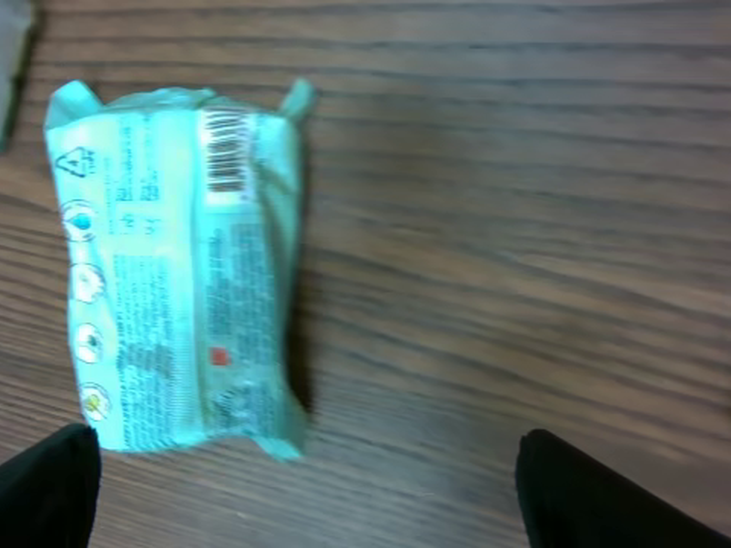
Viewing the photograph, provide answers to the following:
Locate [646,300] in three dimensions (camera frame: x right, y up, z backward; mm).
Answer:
(84, -8, -156)

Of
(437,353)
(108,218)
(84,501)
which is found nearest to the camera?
(84,501)

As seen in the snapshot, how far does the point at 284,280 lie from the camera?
0.151m

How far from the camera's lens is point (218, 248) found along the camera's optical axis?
0.451 ft

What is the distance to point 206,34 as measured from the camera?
147mm

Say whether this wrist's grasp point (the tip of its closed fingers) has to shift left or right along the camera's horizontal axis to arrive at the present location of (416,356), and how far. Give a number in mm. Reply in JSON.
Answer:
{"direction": "right", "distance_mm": 26}

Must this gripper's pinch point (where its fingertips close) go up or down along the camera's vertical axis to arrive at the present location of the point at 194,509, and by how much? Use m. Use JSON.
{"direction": "down", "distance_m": 0.056}

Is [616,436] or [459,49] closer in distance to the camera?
[459,49]

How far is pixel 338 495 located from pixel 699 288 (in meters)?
0.134

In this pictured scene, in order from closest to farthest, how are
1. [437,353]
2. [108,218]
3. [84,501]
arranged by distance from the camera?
[84,501] < [108,218] < [437,353]

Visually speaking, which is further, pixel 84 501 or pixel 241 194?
pixel 241 194

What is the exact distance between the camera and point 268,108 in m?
0.150

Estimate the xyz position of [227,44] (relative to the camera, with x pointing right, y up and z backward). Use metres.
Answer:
(-0.042, 0.071, -0.148)

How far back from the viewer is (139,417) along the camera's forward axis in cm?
14.1

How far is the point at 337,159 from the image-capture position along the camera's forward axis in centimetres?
15.3

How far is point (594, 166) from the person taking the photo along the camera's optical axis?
0.487ft

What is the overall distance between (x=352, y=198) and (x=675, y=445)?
0.421 feet

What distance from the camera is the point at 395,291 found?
16.1 cm

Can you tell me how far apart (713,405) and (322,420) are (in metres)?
0.123

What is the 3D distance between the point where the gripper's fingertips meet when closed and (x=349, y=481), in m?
0.091

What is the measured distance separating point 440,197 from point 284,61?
0.063m

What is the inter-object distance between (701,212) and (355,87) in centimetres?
10.6

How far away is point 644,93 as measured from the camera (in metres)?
0.143

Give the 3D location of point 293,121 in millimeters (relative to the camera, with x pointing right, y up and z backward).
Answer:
(-23, 47, -151)

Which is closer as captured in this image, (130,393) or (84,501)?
(84,501)

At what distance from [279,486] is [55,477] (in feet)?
0.386

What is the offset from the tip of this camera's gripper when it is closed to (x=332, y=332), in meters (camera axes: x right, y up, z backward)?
(-0.002, 0.015, -0.070)
